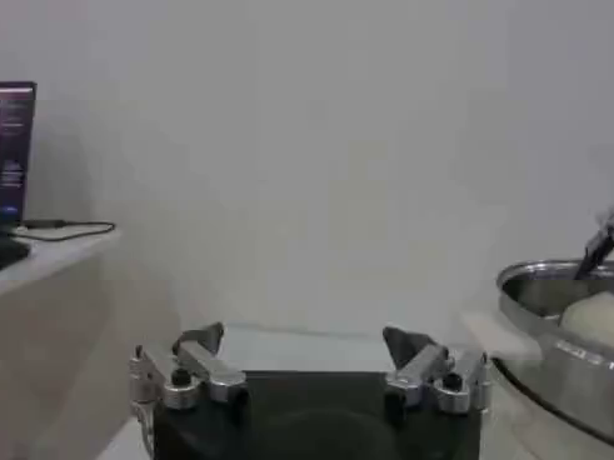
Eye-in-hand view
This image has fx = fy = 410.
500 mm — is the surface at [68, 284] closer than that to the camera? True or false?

false

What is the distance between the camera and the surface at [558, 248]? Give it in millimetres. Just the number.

697

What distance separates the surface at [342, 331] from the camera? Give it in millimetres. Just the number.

794

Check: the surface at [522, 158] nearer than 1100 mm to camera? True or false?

true

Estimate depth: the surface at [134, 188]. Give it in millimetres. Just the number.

809

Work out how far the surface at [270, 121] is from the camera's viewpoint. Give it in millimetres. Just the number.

731

